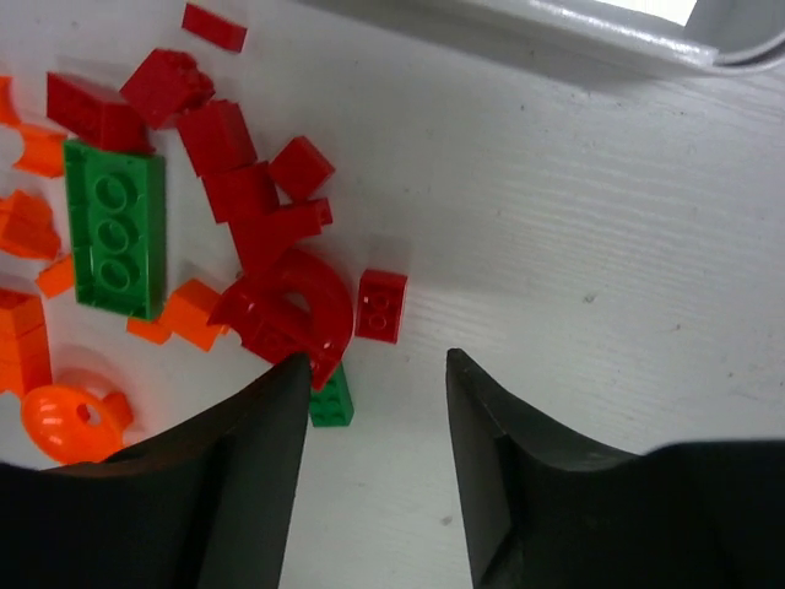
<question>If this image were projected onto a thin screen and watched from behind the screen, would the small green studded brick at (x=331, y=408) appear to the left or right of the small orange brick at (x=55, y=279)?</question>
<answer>Left.</answer>
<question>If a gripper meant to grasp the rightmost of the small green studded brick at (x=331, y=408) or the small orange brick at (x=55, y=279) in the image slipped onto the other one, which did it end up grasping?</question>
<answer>The small orange brick.</answer>
